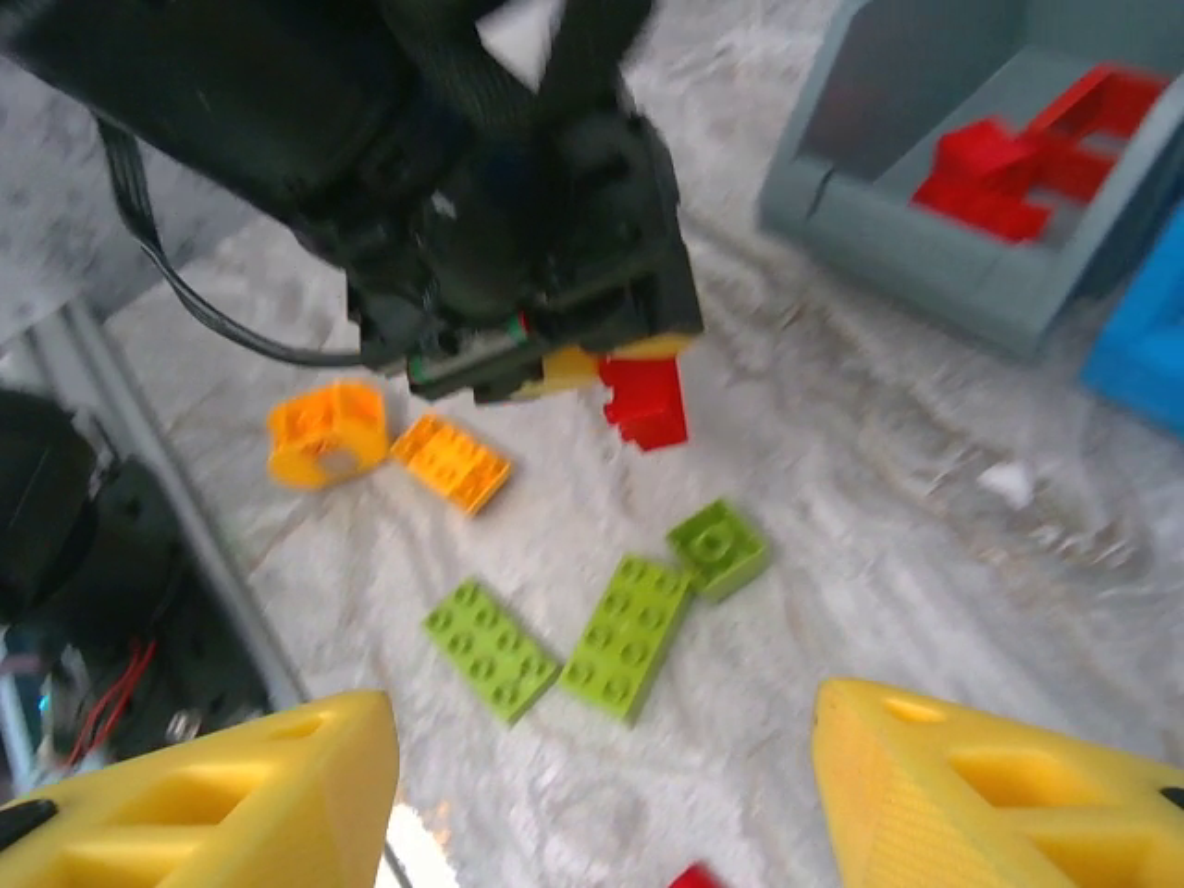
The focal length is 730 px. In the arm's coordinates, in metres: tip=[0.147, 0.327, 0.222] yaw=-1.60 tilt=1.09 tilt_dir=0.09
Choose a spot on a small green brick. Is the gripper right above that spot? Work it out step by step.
Small green brick: pixel (504, 665)
Where the gripper would land: (739, 874)
Error right in the picture ≈ -0.088 m
Error up in the picture ≈ 0.080 m
Picture right, in the arm's axes = (cos(yaw), sin(yaw)) = (cos(-1.60), sin(-1.60)) = (-0.029, -1.000)
Picture up, in the arm's axes = (-sin(yaw), cos(yaw)) = (1.000, -0.029)
Move = error right * picture right + error up * picture up = -0.088 * (-0.029, -1.000) + 0.080 * (1.000, -0.029) = (0.083, 0.086) m
Target = tip + move = (0.147, 0.327) + (0.083, 0.086) = (0.230, 0.413) m
Distance to move = sqrt(0.083^2 + 0.086^2) = 0.120 m
Lined up (within 0.02 m)? 0.120 >= 0.02, so no
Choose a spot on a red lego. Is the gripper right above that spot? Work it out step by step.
Red lego: pixel (648, 415)
Where the gripper would land: (739, 874)
Error right in the picture ≈ -0.006 m
Error up in the picture ≈ 0.133 m
Picture right, in the arm's axes = (cos(yaw), sin(yaw)) = (cos(-1.60), sin(-1.60)) = (-0.029, -1.000)
Picture up, in the arm's axes = (-sin(yaw), cos(yaw)) = (1.000, -0.029)
Move = error right * picture right + error up * picture up = -0.006 * (-0.029, -1.000) + 0.133 * (1.000, -0.029) = (0.133, 0.002) m
Target = tip + move = (0.147, 0.327) + (0.133, 0.002) = (0.280, 0.329) m
Distance to move = sqrt(0.133^2 + 0.002^2) = 0.133 m
Lined up (within 0.02 m)? 0.133 >= 0.02, so no
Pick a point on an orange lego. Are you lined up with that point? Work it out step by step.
Orange lego: pixel (441, 454)
Where the gripper would land: (739, 874)
Error right in the picture ≈ -0.122 m
Error up in the picture ≈ 0.187 m
Picture right, in the arm's axes = (cos(yaw), sin(yaw)) = (cos(-1.60), sin(-1.60)) = (-0.029, -1.000)
Picture up, in the arm's axes = (-sin(yaw), cos(yaw)) = (1.000, -0.029)
Move = error right * picture right + error up * picture up = -0.122 * (-0.029, -1.000) + 0.187 * (1.000, -0.029) = (0.191, 0.117) m
Target = tip + move = (0.147, 0.327) + (0.191, 0.117) = (0.338, 0.444) m
Distance to move = sqrt(0.191^2 + 0.117^2) = 0.224 m
Lined up (within 0.02 m)? 0.224 >= 0.02, so no
